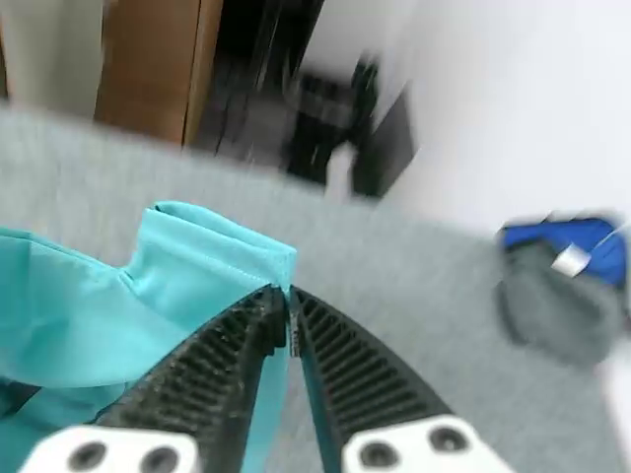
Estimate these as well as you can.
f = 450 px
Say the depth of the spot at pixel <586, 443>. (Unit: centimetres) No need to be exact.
43

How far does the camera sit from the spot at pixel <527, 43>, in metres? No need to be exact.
0.83

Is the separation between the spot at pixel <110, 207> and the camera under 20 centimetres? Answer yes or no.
no

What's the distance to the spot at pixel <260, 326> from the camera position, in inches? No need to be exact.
5

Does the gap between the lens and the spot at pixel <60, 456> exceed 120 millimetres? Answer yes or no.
no

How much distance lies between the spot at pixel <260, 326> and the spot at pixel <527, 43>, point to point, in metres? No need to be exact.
0.91

